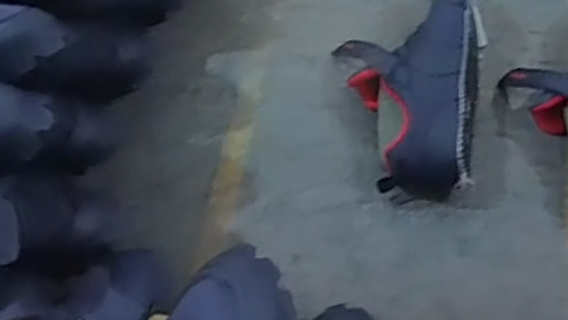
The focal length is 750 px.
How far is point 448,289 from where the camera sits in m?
0.714

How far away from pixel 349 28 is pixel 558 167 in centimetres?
28.6

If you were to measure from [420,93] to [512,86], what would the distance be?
5.51 inches

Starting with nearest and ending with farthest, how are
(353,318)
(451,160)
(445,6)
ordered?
(353,318) < (451,160) < (445,6)

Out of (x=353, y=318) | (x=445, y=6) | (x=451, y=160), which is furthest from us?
(x=445, y=6)

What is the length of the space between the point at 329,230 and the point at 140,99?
0.818ft

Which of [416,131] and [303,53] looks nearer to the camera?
[416,131]

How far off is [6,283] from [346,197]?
0.313 meters

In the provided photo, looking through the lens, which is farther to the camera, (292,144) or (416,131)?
(292,144)

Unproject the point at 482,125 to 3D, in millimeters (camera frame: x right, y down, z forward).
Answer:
(215, -38, 790)

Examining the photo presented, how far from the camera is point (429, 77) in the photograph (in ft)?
2.434

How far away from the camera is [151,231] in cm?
72.1

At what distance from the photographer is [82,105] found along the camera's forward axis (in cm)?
75.2

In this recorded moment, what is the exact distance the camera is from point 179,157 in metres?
0.789

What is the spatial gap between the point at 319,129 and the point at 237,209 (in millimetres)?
123

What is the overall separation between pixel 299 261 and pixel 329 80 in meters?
0.212

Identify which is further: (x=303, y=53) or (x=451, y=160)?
(x=303, y=53)

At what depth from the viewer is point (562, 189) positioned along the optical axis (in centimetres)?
74.3

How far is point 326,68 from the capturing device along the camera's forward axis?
836 millimetres

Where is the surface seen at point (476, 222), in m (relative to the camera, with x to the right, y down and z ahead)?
(0.191, 0.063, 0.726)

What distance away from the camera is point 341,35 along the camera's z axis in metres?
0.860

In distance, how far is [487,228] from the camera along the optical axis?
723mm

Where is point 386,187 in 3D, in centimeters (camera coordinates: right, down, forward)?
(10.4, 2.8, 74.9)
